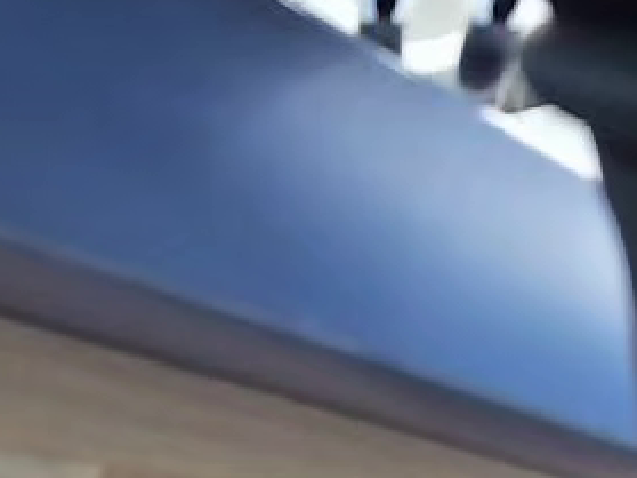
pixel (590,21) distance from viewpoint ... 4.7 cm.
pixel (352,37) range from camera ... 8.8 cm.
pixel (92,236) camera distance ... 6.5 cm.
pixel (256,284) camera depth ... 7.9 cm.
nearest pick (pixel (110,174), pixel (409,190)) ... Pixel (110,174).
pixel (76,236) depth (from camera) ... 6.4 cm.
